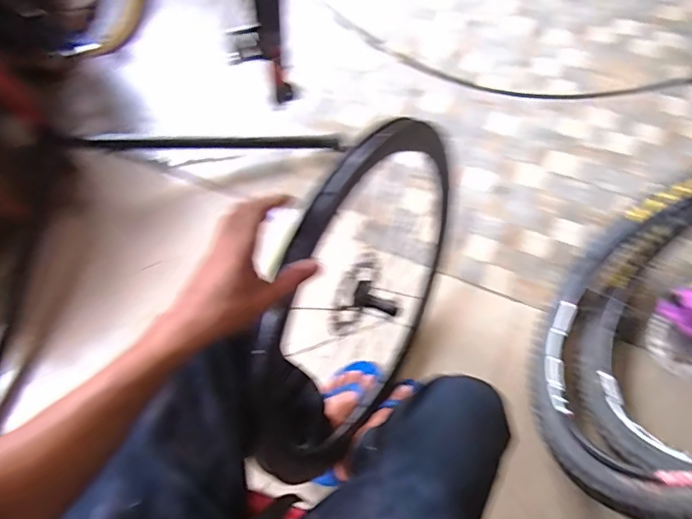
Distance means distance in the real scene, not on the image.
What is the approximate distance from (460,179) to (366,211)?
25.9 cm

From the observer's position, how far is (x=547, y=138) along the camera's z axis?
1290 mm

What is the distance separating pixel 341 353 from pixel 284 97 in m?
0.596

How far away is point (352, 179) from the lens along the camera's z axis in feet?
1.991

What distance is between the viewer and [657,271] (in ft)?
3.311

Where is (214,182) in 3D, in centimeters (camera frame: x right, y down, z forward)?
(-35.8, -21.0, 134.9)

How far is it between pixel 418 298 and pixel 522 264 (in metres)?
0.308

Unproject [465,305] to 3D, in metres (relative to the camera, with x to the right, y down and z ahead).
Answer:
(0.288, 0.111, 1.127)

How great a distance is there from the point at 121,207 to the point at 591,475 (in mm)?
1240

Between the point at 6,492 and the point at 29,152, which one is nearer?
the point at 6,492

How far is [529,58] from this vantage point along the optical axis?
1437mm

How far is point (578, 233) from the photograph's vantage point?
116.6 cm

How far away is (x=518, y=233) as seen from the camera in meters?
1.187

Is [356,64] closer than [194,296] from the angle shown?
No

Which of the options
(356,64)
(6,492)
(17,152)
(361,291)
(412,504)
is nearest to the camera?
(6,492)

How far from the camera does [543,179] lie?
1.245 meters

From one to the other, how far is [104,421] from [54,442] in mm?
36

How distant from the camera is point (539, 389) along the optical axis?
3.041 ft

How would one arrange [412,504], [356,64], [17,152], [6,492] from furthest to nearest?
1. [356,64]
2. [17,152]
3. [412,504]
4. [6,492]

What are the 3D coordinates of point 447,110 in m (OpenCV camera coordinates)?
(0.285, -0.416, 1.310)

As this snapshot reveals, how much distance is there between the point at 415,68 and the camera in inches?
56.07

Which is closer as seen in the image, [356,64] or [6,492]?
[6,492]

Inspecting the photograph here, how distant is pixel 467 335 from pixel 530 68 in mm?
872
